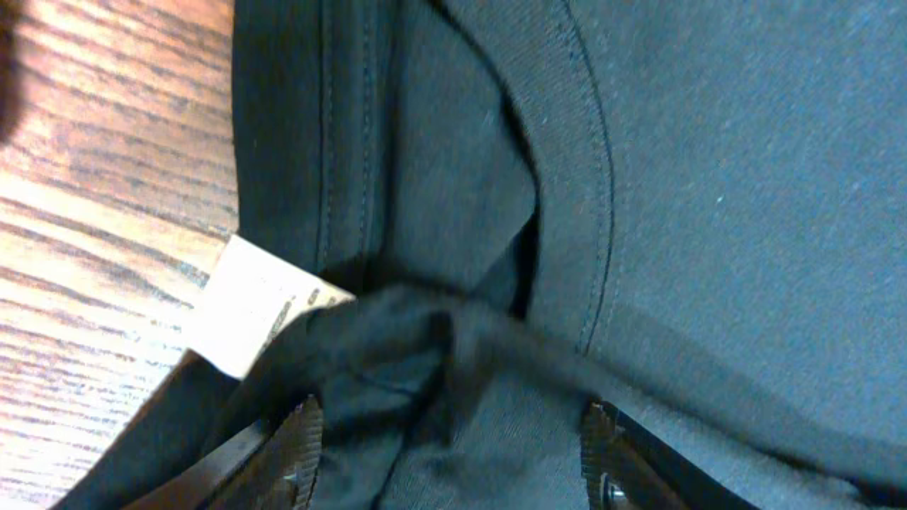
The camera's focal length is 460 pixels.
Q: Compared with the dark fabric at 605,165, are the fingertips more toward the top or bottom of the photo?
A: bottom
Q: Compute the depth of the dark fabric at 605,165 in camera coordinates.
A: roughly 110 millimeters
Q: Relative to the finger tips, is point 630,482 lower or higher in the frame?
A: lower
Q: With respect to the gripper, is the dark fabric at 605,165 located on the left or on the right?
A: right
